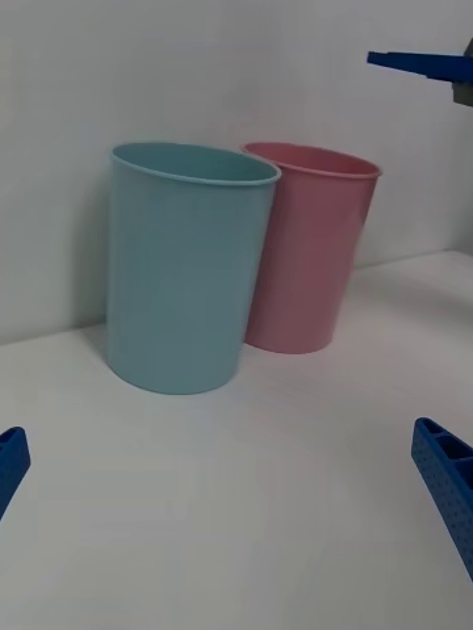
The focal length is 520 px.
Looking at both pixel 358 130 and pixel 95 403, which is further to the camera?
pixel 358 130

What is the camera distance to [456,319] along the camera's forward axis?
754 mm

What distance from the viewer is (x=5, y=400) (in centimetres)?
45.9

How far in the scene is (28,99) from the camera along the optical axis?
469mm

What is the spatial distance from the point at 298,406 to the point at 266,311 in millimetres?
122

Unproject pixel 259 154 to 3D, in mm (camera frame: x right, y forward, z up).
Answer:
(28, 624, 197)

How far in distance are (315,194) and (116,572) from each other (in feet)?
1.241

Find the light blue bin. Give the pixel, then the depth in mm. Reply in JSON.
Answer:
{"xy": [188, 265], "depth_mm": 444}

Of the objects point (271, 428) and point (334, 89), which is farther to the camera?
point (334, 89)

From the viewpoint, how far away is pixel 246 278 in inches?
19.02

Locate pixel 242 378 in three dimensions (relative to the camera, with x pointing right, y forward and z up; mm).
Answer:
(6, 550, -67)

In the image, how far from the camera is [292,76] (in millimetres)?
637

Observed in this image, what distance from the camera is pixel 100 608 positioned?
0.308m

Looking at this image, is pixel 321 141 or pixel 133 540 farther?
pixel 321 141

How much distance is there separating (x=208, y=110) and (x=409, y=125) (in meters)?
0.387

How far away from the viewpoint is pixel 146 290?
18.14 inches

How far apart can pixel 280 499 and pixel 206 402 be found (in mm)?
133

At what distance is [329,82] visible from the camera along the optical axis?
2.219 ft

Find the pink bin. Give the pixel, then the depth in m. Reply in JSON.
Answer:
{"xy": [310, 244], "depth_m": 0.546}
